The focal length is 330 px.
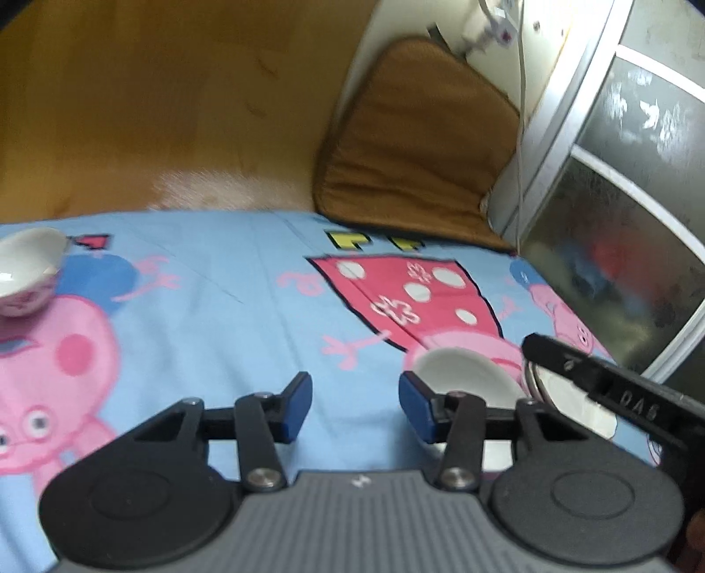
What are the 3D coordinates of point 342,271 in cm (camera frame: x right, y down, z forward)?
(-1.8, -3.0, 31.3)

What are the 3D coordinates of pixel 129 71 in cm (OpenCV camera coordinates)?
(-25.3, -25.3, 22.0)

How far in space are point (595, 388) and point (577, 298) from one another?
0.564 m

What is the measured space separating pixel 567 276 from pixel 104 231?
767 mm

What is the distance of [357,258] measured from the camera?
342 millimetres

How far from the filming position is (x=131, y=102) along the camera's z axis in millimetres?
247

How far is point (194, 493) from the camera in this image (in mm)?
50

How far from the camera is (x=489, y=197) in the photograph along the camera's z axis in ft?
2.081

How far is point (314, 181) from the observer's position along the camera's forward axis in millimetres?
438

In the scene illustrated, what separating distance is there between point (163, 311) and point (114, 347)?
0.047 metres

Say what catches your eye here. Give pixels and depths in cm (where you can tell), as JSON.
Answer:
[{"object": "blue cartoon cloth", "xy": [229, 309], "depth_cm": 22.8}, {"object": "plain white plate", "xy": [467, 375], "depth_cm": 20.3}, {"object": "glass door", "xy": [626, 212]}]

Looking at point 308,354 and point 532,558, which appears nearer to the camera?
point 532,558

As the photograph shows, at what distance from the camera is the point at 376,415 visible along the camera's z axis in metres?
0.201

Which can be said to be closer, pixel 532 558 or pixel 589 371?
pixel 532 558

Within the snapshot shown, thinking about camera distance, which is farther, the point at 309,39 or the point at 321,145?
the point at 321,145

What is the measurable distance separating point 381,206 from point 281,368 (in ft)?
1.074

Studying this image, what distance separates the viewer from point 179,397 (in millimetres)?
160

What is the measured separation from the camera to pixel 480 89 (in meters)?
0.419
